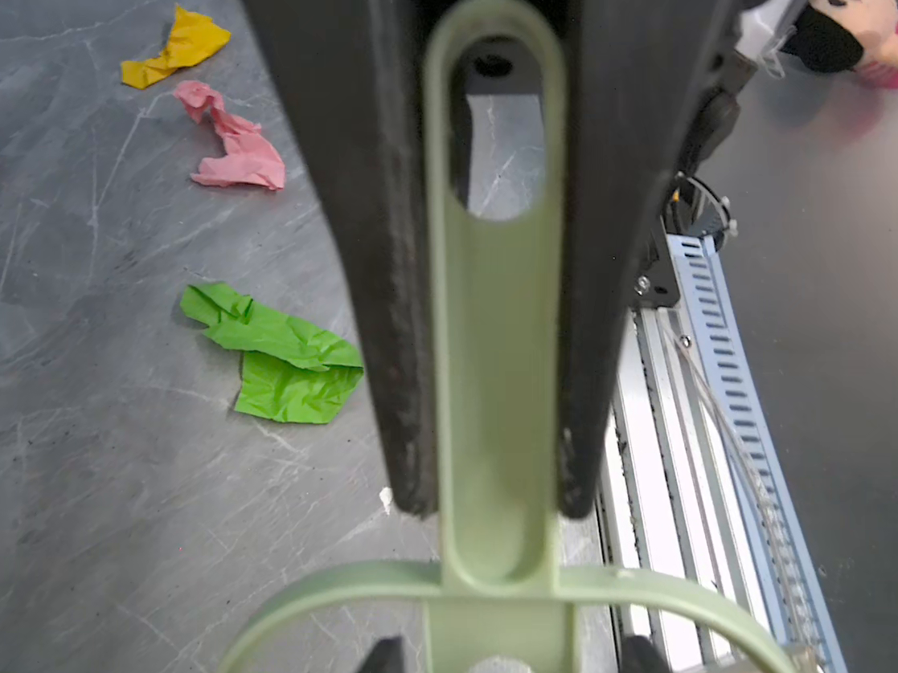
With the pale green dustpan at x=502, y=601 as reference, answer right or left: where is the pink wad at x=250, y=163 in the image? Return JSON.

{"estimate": "left"}

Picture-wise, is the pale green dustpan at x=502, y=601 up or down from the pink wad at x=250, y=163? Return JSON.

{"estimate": "down"}

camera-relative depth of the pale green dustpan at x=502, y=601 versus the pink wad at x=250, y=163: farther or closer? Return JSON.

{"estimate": "closer"}

